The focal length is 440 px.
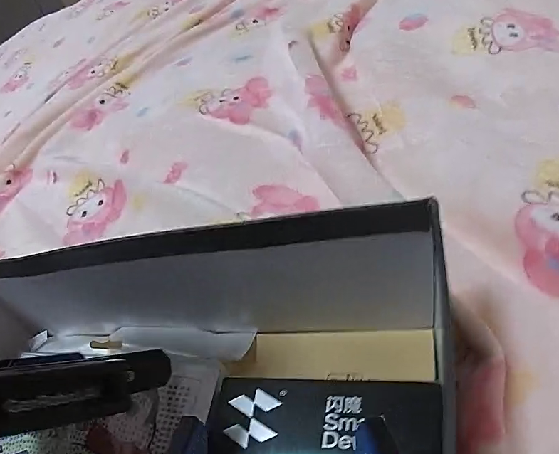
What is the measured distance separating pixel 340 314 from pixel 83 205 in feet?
0.95

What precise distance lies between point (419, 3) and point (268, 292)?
0.38 meters

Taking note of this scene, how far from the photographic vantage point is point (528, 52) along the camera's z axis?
0.934 ft

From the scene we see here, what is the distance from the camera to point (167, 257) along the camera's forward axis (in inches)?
7.85

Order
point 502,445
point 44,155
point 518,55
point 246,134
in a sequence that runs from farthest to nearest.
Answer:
1. point 44,155
2. point 246,134
3. point 518,55
4. point 502,445

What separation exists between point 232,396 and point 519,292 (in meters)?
0.15

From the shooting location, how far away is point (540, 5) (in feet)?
1.03

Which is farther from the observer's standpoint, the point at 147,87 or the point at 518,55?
the point at 147,87

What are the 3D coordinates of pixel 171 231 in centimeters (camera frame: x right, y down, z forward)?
(-4.8, 0.1, 19.2)

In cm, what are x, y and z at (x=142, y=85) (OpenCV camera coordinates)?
(-17.3, -18.8, 52.8)

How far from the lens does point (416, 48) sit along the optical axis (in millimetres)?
358

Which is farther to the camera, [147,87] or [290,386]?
[147,87]

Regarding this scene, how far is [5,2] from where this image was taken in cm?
201.8

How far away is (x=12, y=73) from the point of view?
80.2 cm

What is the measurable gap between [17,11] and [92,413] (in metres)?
2.84

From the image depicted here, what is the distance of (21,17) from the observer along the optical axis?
211.2 centimetres

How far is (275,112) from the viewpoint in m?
0.38

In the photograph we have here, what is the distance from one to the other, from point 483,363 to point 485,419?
1.07 inches

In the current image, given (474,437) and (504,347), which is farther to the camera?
(504,347)

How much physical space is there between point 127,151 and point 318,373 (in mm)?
313

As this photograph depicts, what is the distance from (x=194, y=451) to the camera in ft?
0.32

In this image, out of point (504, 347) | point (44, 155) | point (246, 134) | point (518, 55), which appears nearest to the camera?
point (504, 347)

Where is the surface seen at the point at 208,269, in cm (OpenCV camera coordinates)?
(-3.3, 1.9, 20.2)
